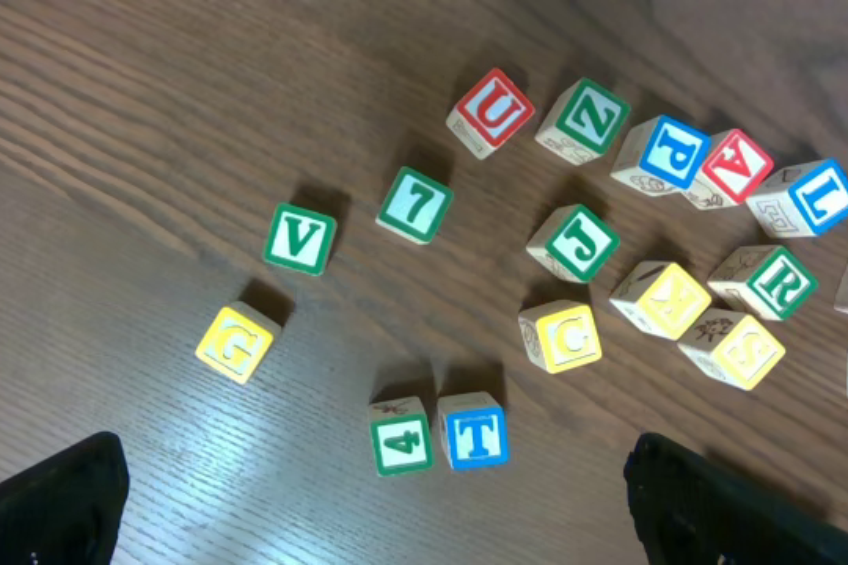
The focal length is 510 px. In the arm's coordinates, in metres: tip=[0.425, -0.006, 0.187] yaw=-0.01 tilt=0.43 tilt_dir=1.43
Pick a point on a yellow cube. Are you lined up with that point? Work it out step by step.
Yellow cube: pixel (241, 335)
Going straight down, the gripper lands at: (351, 331)
Offset right in the picture ~ -0.056 m
Offset up in the picture ~ 0.002 m
Picture right, in the arm's axes = (cos(yaw), sin(yaw)) = (cos(-0.01), sin(-0.01)) = (1.000, -0.010)
Picture up, in the arm's axes = (-sin(yaw), cos(yaw)) = (0.010, 1.000)
Move = offset right * picture right + offset up * picture up = -0.056 * (1.000, -0.010) + 0.002 * (0.010, 1.000) = (-0.056, 0.003) m
New position = tip + move = (0.425, -0.006) + (-0.056, 0.003) = (0.369, -0.003) m
Distance to move = sqrt((-0.056)**2 + 0.003**2) = 0.056 m
Lined up (within 0.02 m)? 0.056 >= 0.02, so no
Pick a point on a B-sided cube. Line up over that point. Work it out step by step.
B-sided cube: pixel (489, 115)
Going straight down, the gripper lands at: (351, 331)
Offset right in the picture ~ 0.068 m
Offset up in the picture ~ 0.114 m
Picture right, in the arm's axes = (cos(yaw), sin(yaw)) = (cos(-0.01), sin(-0.01)) = (1.000, -0.010)
Picture up, in the arm's axes = (-sin(yaw), cos(yaw)) = (0.010, 1.000)
Move = offset right * picture right + offset up * picture up = 0.068 * (1.000, -0.010) + 0.114 * (0.010, 1.000) = (0.069, 0.113) m
New position = tip + move = (0.425, -0.006) + (0.069, 0.113) = (0.494, 0.107) m
Distance to move = sqrt(0.069**2 + 0.113**2) = 0.132 m
Already lined up (within 0.02 m)? 0.132 >= 0.02, so no
